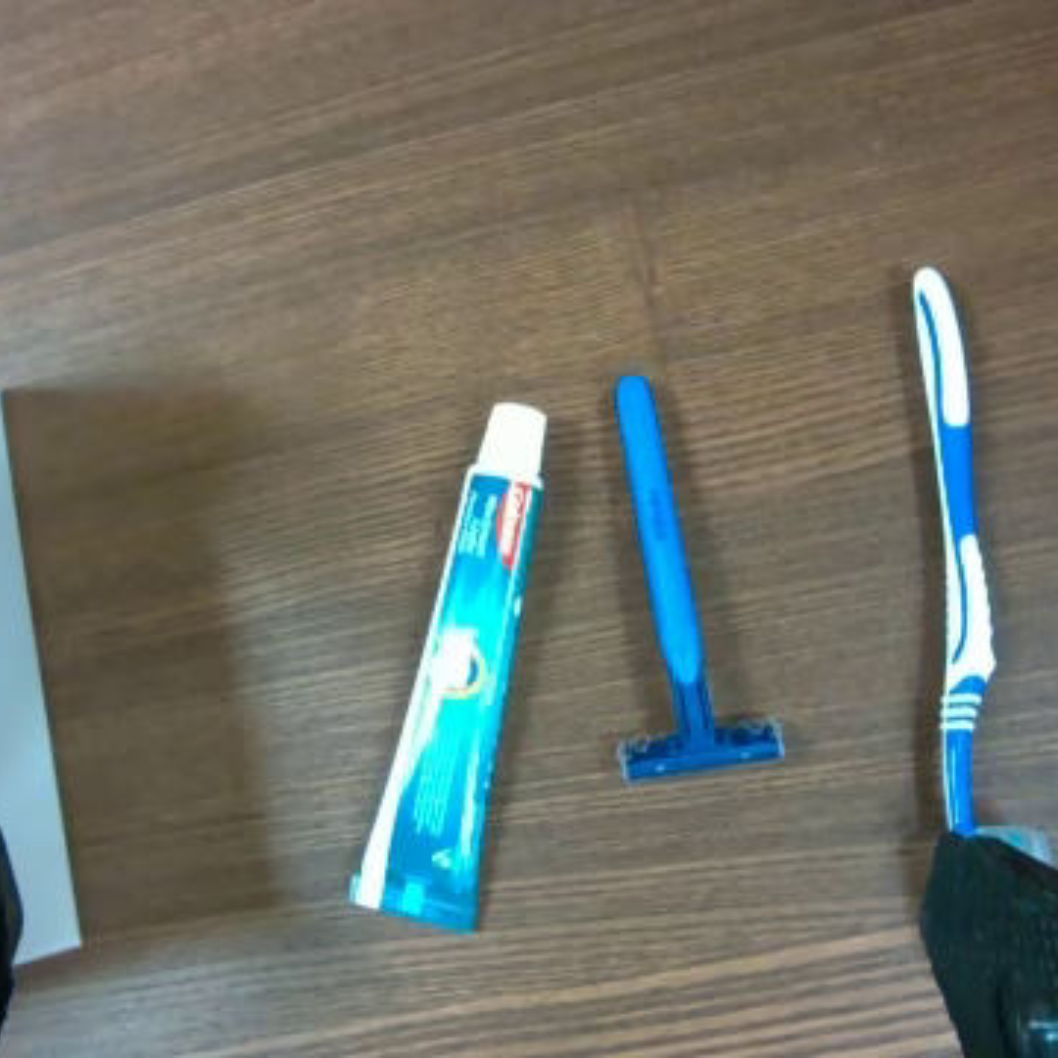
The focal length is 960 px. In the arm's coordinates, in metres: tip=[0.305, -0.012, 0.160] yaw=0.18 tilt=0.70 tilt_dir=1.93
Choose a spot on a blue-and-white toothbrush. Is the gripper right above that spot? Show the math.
Blue-and-white toothbrush: at (936, 321)
Where the gripper would land: (589, 813)
Error right in the image ~ 0.100 m
Error up in the image ~ 0.134 m
Image right, in the arm's axes = (cos(yaw), sin(yaw)) = (cos(0.18), sin(0.18)) = (0.984, 0.179)
Image up, in the arm's axes = (-sin(yaw), cos(yaw)) = (-0.179, 0.984)
Move = error right * image right + error up * image up = 0.100 * (0.984, 0.179) + 0.134 * (-0.179, 0.984) = (0.074, 0.150) m
Goal = tip + move = (0.305, -0.012) + (0.074, 0.150) = (0.379, 0.138) m
Length of the move = sqrt(0.074**2 + 0.150**2) = 0.167 m
Lined up (within 0.02 m)? 0.167 >= 0.02, so no
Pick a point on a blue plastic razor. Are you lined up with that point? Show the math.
Blue plastic razor: at (709, 745)
Where the gripper would land: (589, 813)
Error right in the image ~ 0.033 m
Error up in the image ~ 0.017 m
Image right, in the arm's axes = (cos(yaw), sin(yaw)) = (cos(0.18), sin(0.18)) = (0.984, 0.179)
Image up, in the arm's axes = (-sin(yaw), cos(yaw)) = (-0.179, 0.984)
Move = error right * image right + error up * image up = 0.033 * (0.984, 0.179) + 0.017 * (-0.179, 0.984) = (0.029, 0.023) m
Goal = tip + move = (0.305, -0.012) + (0.029, 0.023) = (0.334, 0.011) m
Length of the move = sqrt(0.029**2 + 0.023**2) = 0.037 m
Lined up (within 0.02 m)? 0.037 >= 0.02, so no
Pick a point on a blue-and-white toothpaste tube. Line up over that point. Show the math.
Blue-and-white toothpaste tube: at (415, 880)
Where the gripper would land: (589, 813)
Error right in the image ~ -0.046 m
Error up in the image ~ -0.018 m
Image right, in the arm's axes = (cos(yaw), sin(yaw)) = (cos(0.18), sin(0.18)) = (0.984, 0.179)
Image up, in the arm's axes = (-sin(yaw), cos(yaw)) = (-0.179, 0.984)
Move = error right * image right + error up * image up = -0.046 * (0.984, 0.179) + (-0.018) * (-0.179, 0.984) = (-0.042, -0.026) m
Goal = tip + move = (0.305, -0.012) + (-0.042, -0.026) = (0.263, -0.038) m
Length of the move = sqrt((-0.042)**2 + (-0.026)**2) = 0.049 m
Lined up already (within 0.02 m)? 0.049 >= 0.02, so no
